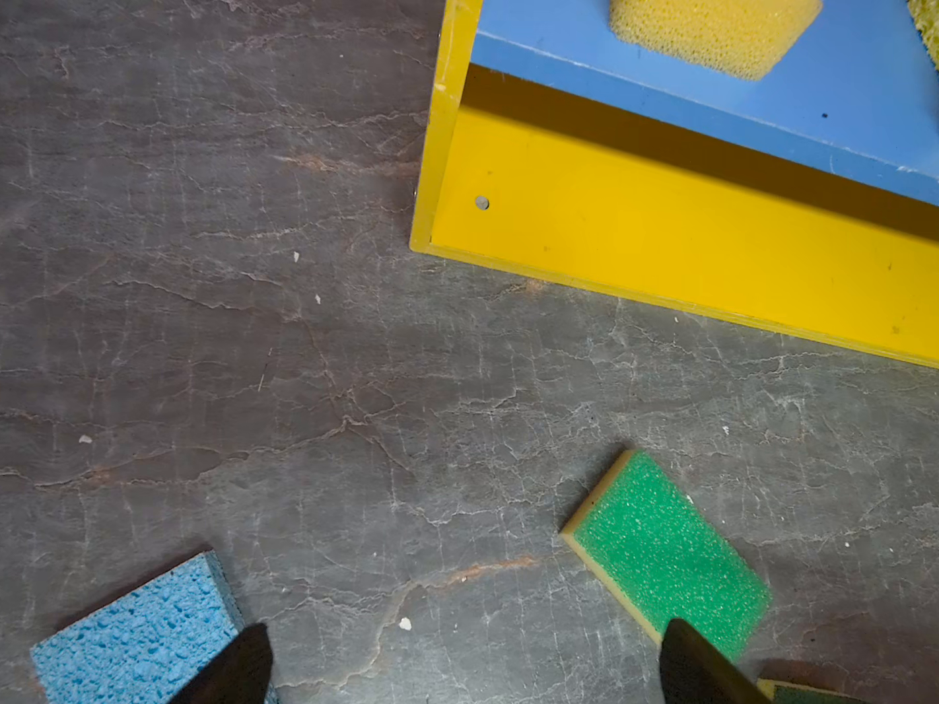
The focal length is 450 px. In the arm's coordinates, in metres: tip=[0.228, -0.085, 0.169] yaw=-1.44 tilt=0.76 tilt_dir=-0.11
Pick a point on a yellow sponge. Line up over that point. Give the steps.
Yellow sponge: at (736, 37)
Going straight down, the gripper lands at: (403, 570)
Error right in the image ≈ 0.104 m
Error up in the image ≈ 0.186 m
Image right, in the arm's axes = (cos(yaw), sin(yaw)) = (cos(-1.44), sin(-1.44)) = (0.130, -0.991)
Image up, in the arm's axes = (-sin(yaw), cos(yaw)) = (0.991, 0.130)
Move = error right · image right + error up · image up = 0.104 · (0.130, -0.991) + 0.186 · (0.991, 0.130) = (0.198, -0.079) m
New position = tip + move = (0.228, -0.085) + (0.198, -0.079) = (0.426, -0.164) m
Length of the move = √(0.198² + (-0.079)²) = 0.213 m
Lined up to begin with (within 0.02 m)? 0.213 ≥ 0.02, so no
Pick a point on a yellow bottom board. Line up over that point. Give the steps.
Yellow bottom board: at (630, 207)
Going straight down, the gripper lands at: (403, 570)
Error right in the image ≈ 0.154 m
Error up in the image ≈ 0.228 m
Image right, in the arm's axes = (cos(yaw), sin(yaw)) = (cos(-1.44), sin(-1.44)) = (0.130, -0.991)
Image up, in the arm's axes = (-sin(yaw), cos(yaw)) = (0.991, 0.130)
Move = error right · image right + error up · image up = 0.154 · (0.130, -0.991) + 0.228 · (0.991, 0.130) = (0.246, -0.123) m
New position = tip + move = (0.228, -0.085) + (0.246, -0.123) = (0.474, -0.208) m
Length of the move = √(0.246² + (-0.123)²) = 0.275 m
Lined up to begin with (within 0.02 m)? 0.275 ≥ 0.02, so no
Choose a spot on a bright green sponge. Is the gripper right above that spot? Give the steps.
Bright green sponge: at (639, 535)
Going straight down, the gripper lands at: (403, 570)
Error right in the image ≈ 0.134 m
Error up in the image ≈ 0.017 m
Image right, in the arm's axes = (cos(yaw), sin(yaw)) = (cos(-1.44), sin(-1.44)) = (0.130, -0.991)
Image up, in the arm's axes = (-sin(yaw), cos(yaw)) = (0.991, 0.130)
Move = error right · image right + error up · image up = 0.134 · (0.130, -0.991) + 0.017 · (0.991, 0.130) = (0.034, -0.131) m
New position = tip + move = (0.228, -0.085) + (0.034, -0.131) = (0.262, -0.216) m
Length of the move = √(0.034² + (-0.131)²) = 0.135 m
Lined up (within 0.02 m)? 0.135 ≥ 0.02, so no
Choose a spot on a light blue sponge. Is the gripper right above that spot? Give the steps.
Light blue sponge: at (120, 662)
Going straight down, the gripper lands at: (403, 570)
Error right in the image ≈ -0.127 m
Error up in the image ≈ -0.033 m
Image right, in the arm's axes = (cos(yaw), sin(yaw)) = (cos(-1.44), sin(-1.44)) = (0.130, -0.991)
Image up, in the arm's axes = (-sin(yaw), cos(yaw)) = (0.991, 0.130)
Move = error right · image right + error up · image up = -0.127 · (0.130, -0.991) + (-0.033) · (0.991, 0.130) = (-0.049, 0.122) m
New position = tip + move = (0.228, -0.085) + (-0.049, 0.122) = (0.179, 0.037) m
Length of the move = √((-0.049)² + 0.122²) = 0.131 m
Lined up (within 0.02 m)? 0.131 ≥ 0.02, so no
